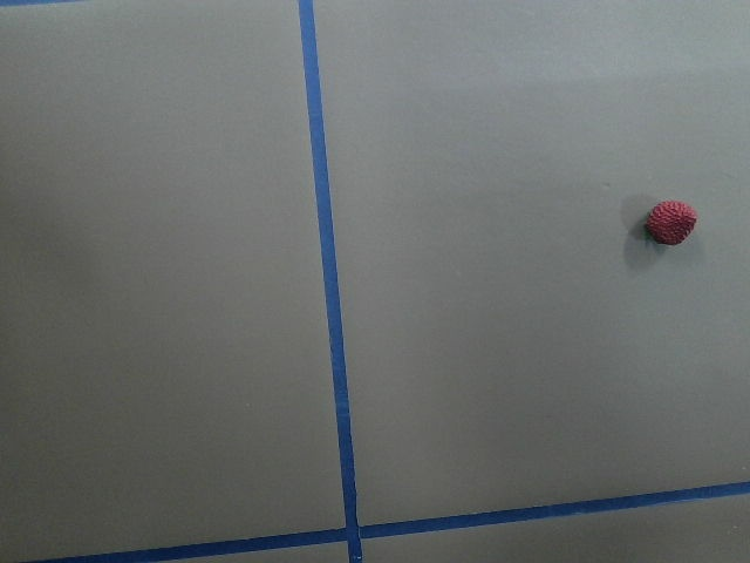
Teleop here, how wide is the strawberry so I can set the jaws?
31mm
